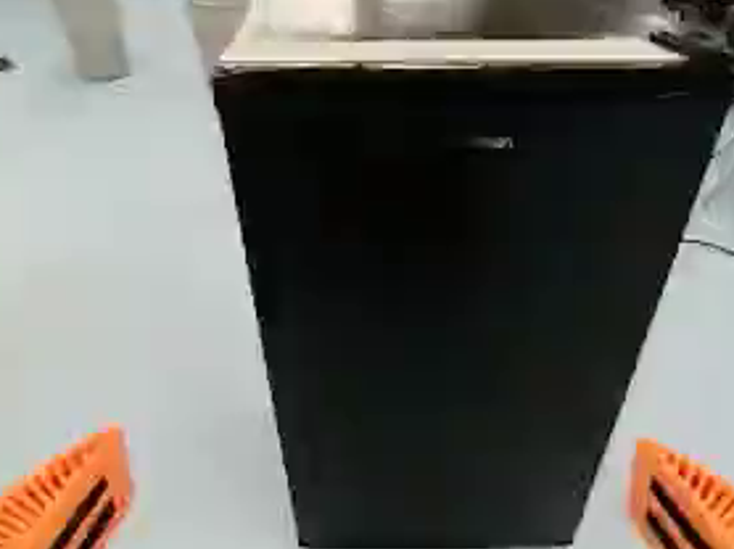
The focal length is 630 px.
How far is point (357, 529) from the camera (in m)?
1.023
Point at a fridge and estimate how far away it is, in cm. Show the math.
Position in the image: (473, 299)
Edge pixels: (248, 281), (690, 214)
Size in pixels = sqrt((690 - 248)**2 + (281 - 214)**2) = 447 px
Actual size ~ 47.1 cm
Distance from the camera = focal length * actual size / size in pixels = 630 * 47.1 / 447 = 66.4 cm
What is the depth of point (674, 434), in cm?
124.5
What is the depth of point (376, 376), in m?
0.797
